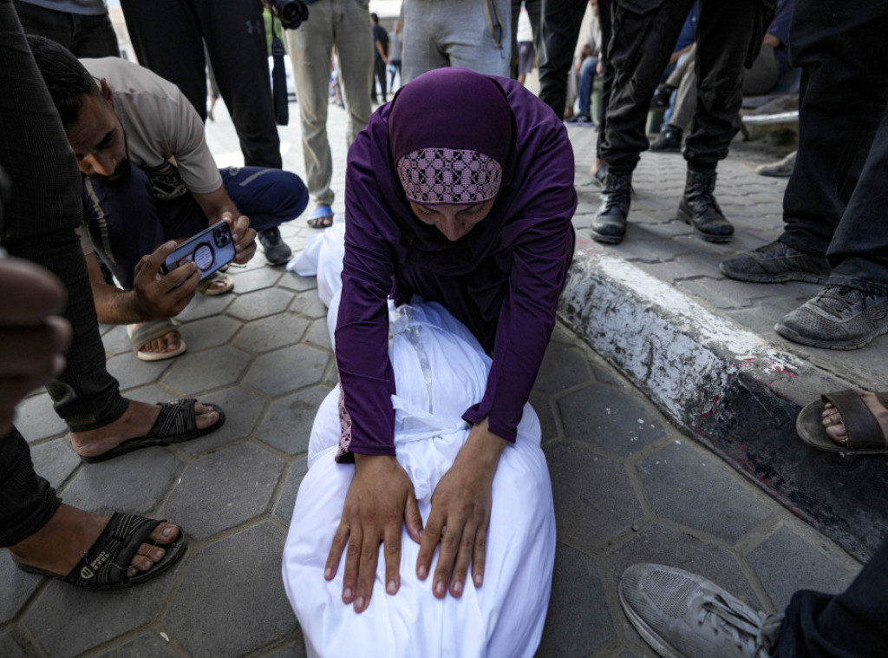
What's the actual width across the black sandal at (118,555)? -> 0.11 metres
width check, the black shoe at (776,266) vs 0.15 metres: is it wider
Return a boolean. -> false
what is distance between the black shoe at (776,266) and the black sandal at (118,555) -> 1.48 metres
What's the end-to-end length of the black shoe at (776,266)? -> 0.27 metres
